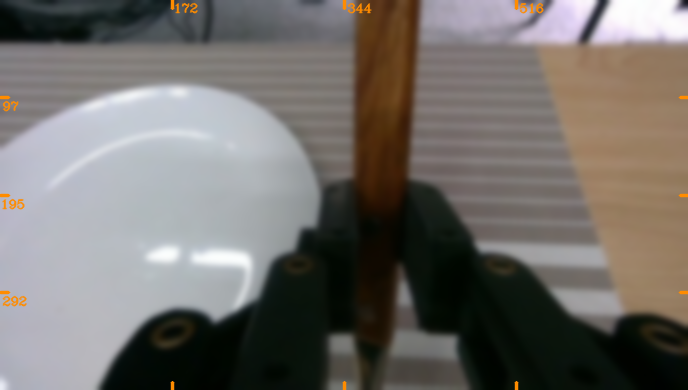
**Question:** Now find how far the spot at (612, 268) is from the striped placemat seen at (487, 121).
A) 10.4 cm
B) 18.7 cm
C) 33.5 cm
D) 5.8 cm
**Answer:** A

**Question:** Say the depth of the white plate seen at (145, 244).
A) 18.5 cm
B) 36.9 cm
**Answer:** A

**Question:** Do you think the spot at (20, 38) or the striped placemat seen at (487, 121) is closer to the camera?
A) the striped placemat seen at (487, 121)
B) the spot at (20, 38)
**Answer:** A

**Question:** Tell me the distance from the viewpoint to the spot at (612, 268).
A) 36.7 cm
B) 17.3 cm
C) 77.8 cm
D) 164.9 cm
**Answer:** B

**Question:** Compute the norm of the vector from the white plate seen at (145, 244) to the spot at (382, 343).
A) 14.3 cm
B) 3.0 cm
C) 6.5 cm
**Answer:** A

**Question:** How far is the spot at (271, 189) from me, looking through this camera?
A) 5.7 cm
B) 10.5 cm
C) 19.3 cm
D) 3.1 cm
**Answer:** C

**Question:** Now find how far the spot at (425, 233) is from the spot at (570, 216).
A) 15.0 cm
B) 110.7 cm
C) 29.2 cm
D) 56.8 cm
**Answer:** A

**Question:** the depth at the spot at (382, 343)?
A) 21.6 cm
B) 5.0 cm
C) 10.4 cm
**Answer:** C

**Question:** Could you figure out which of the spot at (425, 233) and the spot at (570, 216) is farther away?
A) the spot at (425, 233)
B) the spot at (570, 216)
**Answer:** B

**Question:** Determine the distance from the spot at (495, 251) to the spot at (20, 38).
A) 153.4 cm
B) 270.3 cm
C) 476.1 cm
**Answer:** A

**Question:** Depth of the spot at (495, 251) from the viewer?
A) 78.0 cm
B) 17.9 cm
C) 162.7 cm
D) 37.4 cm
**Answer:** B

